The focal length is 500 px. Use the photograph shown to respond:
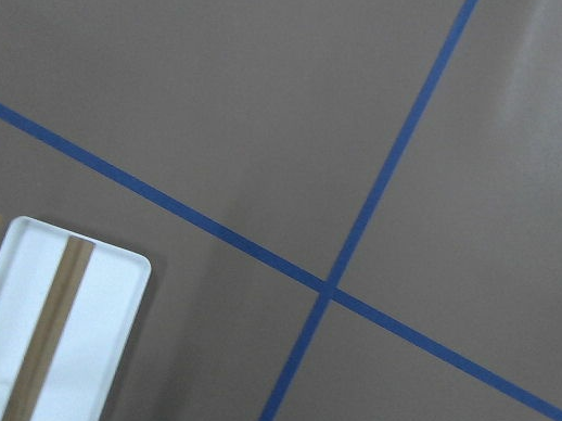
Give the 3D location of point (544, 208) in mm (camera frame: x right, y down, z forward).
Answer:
(225, -1, 425)

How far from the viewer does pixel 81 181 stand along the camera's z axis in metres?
0.392

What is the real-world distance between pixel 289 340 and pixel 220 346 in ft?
0.172

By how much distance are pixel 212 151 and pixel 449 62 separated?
0.719ft

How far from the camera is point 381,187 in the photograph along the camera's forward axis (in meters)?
0.413

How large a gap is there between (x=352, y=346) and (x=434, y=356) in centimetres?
6.8

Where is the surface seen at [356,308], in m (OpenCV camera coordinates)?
(0.060, 0.078, 0.400)

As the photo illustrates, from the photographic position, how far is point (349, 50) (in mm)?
425

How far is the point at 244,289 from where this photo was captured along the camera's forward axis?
1.293ft

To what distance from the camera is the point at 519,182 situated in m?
0.425

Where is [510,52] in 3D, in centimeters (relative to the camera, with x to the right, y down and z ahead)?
(20.3, -14.0, 43.9)

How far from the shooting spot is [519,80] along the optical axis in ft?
1.432

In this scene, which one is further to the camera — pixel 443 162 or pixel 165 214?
pixel 443 162

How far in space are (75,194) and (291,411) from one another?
0.766ft

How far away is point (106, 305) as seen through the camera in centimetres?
38.0

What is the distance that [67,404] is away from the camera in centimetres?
37.0

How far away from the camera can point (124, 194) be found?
394 millimetres

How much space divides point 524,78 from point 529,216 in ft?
0.402

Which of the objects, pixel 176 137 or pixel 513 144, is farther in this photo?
pixel 513 144

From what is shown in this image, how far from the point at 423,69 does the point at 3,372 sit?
40.3 cm
